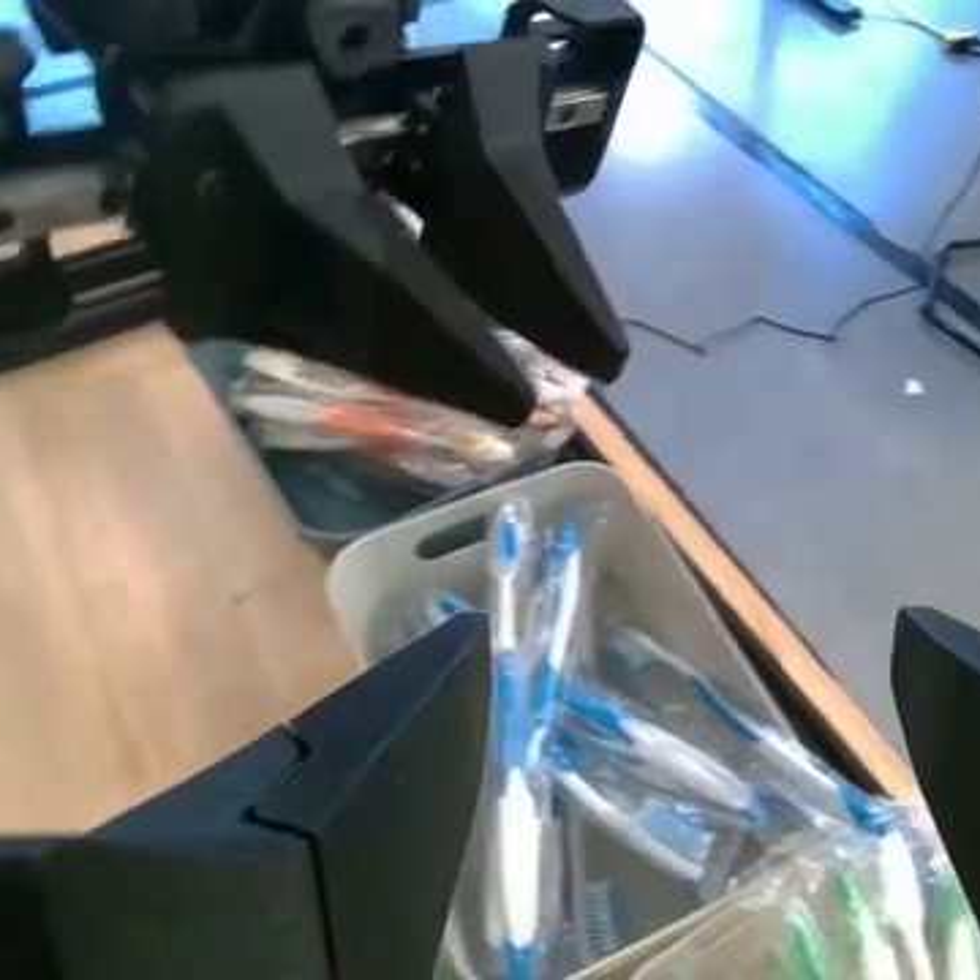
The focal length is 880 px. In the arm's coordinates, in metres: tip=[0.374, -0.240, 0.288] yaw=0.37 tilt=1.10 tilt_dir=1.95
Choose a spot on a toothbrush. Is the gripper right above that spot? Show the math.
Toothbrush: pixel (665, 758)
Going straight down, the gripper lands: below the image
Error right in the image: about 0.003 m
Error up in the image: about 0.090 m
Image right, in the arm's axes = (cos(yaw), sin(yaw)) = (cos(0.37), sin(0.37)) = (0.932, 0.362)
Image up, in the arm's axes = (-sin(yaw), cos(yaw)) = (-0.362, 0.932)
Move = error right * image right + error up * image up = 0.003 * (0.932, 0.362) + 0.090 * (-0.362, 0.932) = (-0.030, 0.085) m
Goal = tip + move = (0.374, -0.240) + (-0.030, 0.085) = (0.344, -0.155) m
Length of the move = sqrt((-0.030)^2 + 0.085^2) = 0.090 m
Lined up (within 0.02 m)? 0.090 >= 0.02, so no
